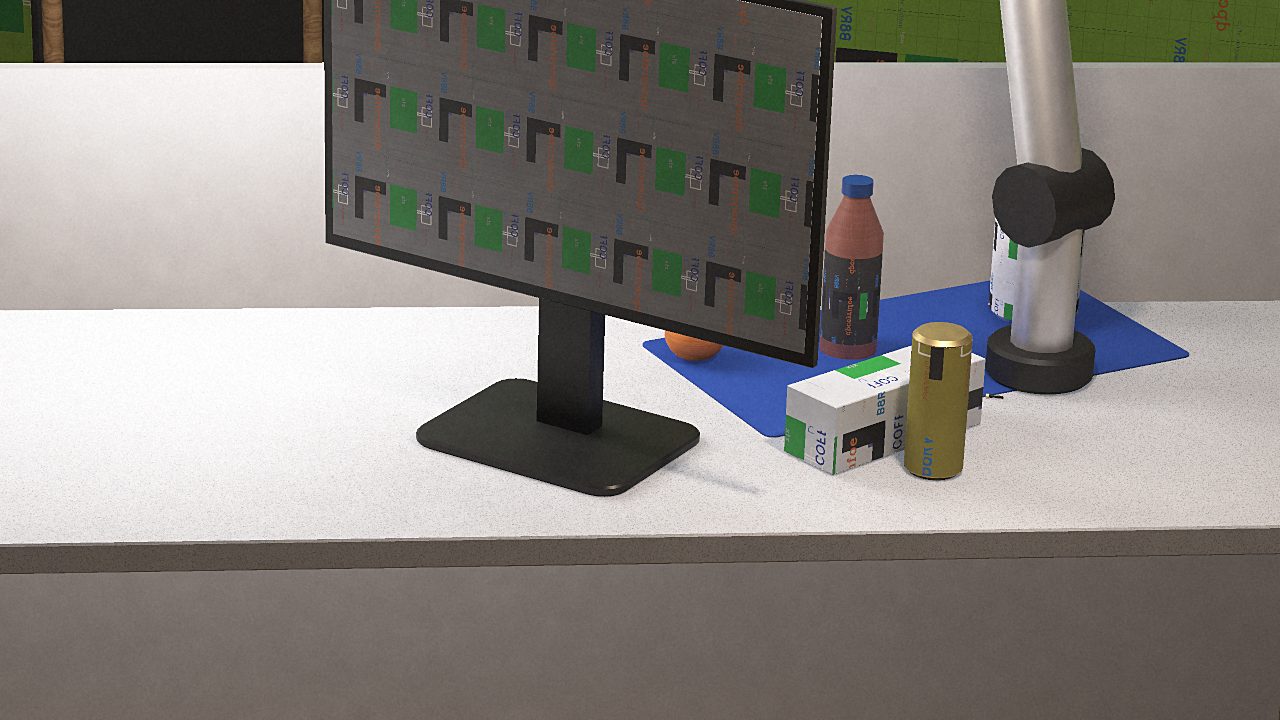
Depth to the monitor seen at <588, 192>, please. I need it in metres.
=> approximately 2.88 m
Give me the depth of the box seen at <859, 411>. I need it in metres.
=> approximately 2.93 m
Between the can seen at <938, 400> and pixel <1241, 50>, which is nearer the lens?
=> the can seen at <938, 400>
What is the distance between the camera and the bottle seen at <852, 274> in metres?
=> approximately 3.15 m
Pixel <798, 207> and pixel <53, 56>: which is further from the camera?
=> pixel <53, 56>
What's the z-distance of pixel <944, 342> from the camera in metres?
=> approximately 2.89 m
